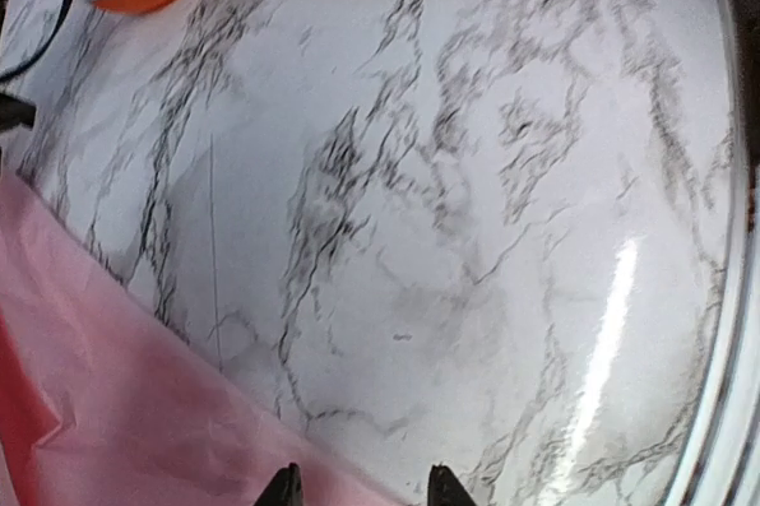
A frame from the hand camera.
Q1. left or right: the paper at column 140, row 456 position relative to gripper in the image?
Options: left | right
A1. left

Q2. Would advancing the gripper 7.4 in along its pointing direction leave the fingertips short of the point level with the paper at column 140, row 456?
Options: No | Yes
A2. No

